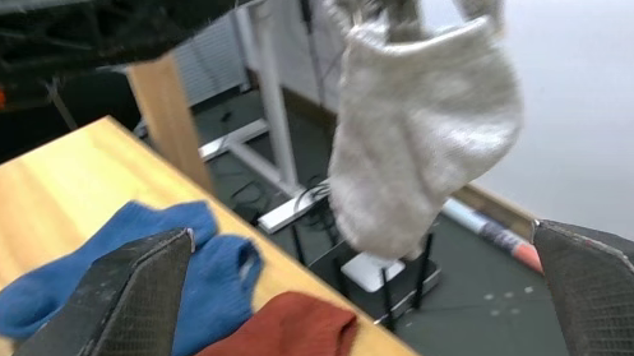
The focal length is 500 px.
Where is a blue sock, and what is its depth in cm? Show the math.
Location: (225, 268)
Edge pixels: (208, 345), (230, 235)
Size in the image = sqrt((230 - 208)^2 + (345 - 235)^2) = 112 px
Physical size ≈ 8.6 cm
Distance from the camera = focal length * physical size / size in the image = 500 * 8.6 / 112 = 38.4 cm
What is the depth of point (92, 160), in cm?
53.4
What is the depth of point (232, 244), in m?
0.379
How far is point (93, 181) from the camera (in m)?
0.502
